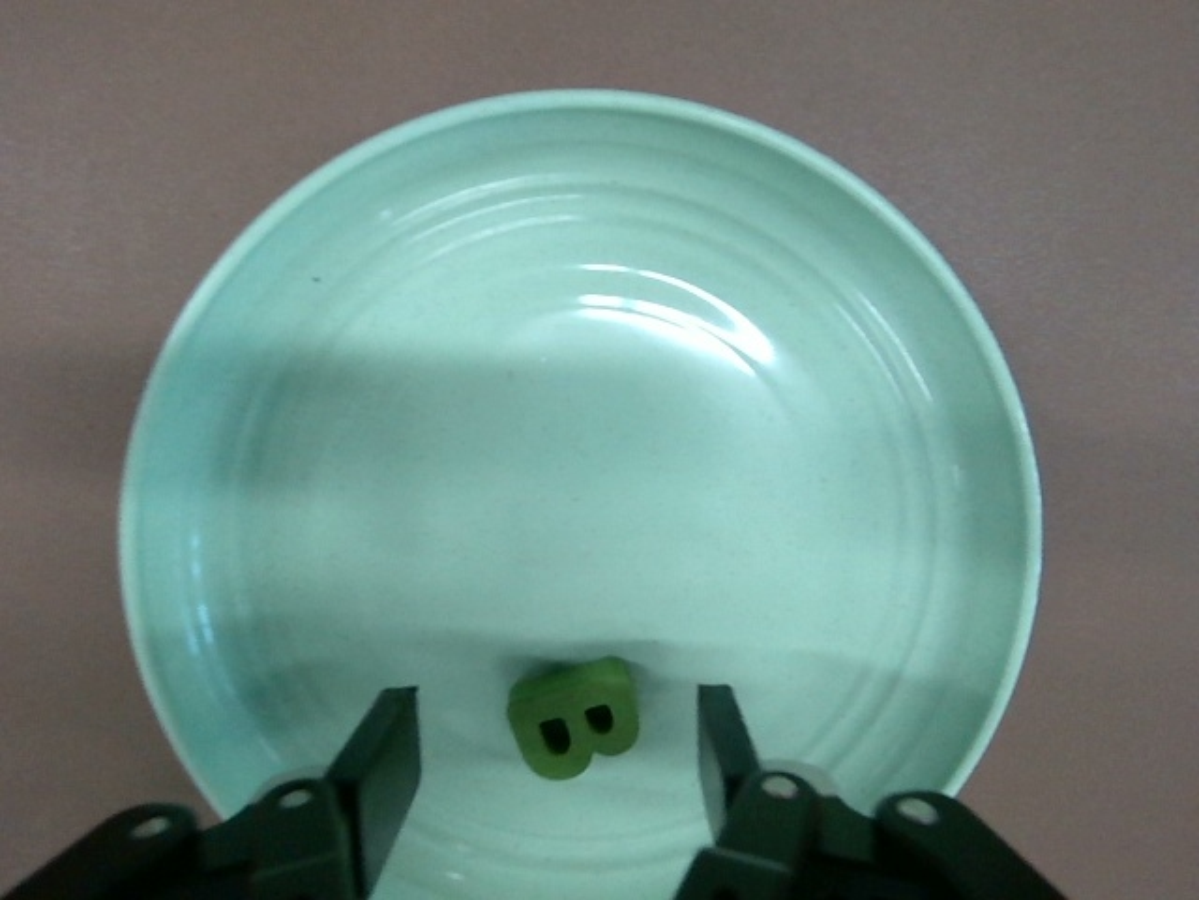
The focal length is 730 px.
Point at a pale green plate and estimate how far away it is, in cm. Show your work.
Position in the image: (581, 374)
Endpoints: (124, 495), (1036, 495)
Size in the image = 1036 − 124 = 912 px
Physical size ≈ 19.2 cm
Depth = focal length × physical size / size in the image = 730 × 19.2 / 912 = 15.4 cm
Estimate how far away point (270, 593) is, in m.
0.173
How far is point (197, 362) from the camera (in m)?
0.150
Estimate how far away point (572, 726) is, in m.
0.174
